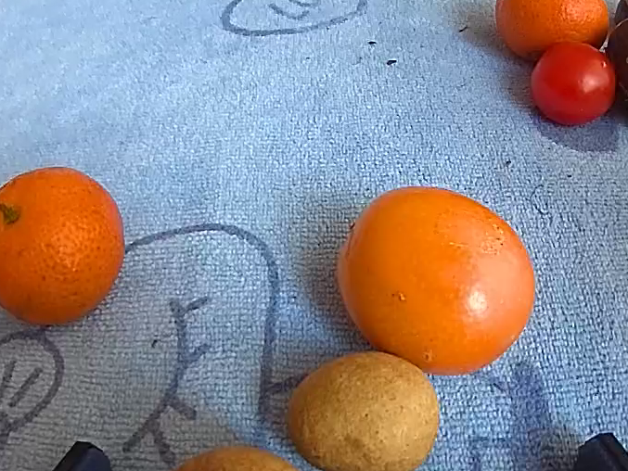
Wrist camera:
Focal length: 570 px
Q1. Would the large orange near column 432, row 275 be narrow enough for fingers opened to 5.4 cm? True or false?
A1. true

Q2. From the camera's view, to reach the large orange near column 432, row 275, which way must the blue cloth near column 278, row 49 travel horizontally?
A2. right

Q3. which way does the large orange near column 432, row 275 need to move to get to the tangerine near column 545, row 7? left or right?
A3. right

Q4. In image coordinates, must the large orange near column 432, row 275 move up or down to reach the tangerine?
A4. up

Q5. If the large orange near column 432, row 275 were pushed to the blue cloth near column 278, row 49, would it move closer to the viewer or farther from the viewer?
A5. farther

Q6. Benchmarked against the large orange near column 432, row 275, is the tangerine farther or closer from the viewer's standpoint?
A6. farther

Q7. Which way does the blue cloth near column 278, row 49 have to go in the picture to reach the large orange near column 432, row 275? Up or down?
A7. down

